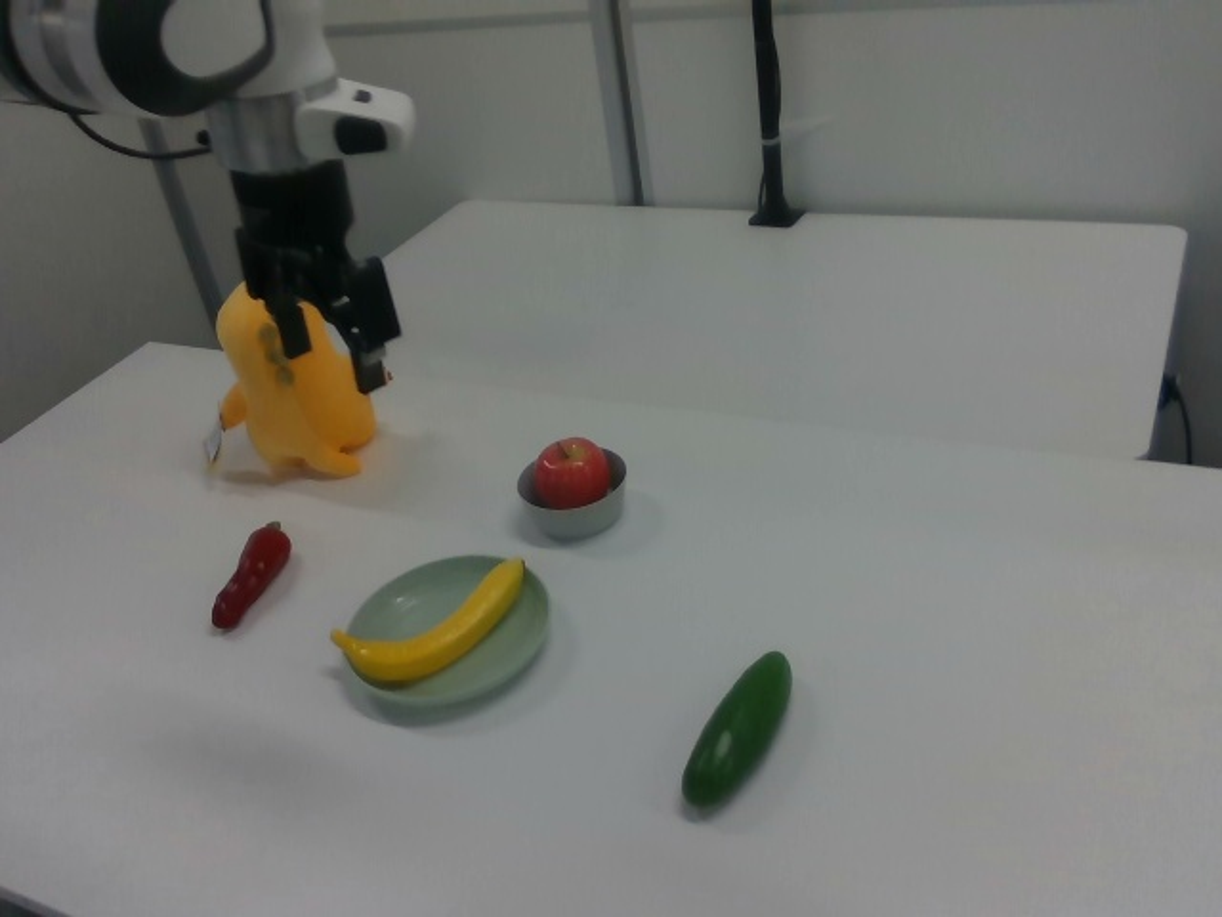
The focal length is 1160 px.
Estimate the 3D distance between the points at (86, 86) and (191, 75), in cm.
5.7
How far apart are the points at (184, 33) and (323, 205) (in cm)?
16.0
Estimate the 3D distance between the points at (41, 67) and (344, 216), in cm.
20.5
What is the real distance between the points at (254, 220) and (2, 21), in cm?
18.3
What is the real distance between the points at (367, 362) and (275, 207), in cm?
12.2
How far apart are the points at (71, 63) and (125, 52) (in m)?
0.036
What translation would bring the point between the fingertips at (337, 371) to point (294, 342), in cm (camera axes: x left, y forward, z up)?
3.6, 1.6, 2.3
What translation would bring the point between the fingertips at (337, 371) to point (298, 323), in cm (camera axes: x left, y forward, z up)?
3.2, 1.3, 3.7
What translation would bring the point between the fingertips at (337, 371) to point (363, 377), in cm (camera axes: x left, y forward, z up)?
-2.9, -4.3, -0.7
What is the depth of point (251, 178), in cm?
76.8
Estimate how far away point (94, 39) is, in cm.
60.9
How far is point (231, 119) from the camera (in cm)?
72.1
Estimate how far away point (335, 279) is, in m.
0.791
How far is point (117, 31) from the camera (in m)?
0.609
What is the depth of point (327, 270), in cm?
78.8
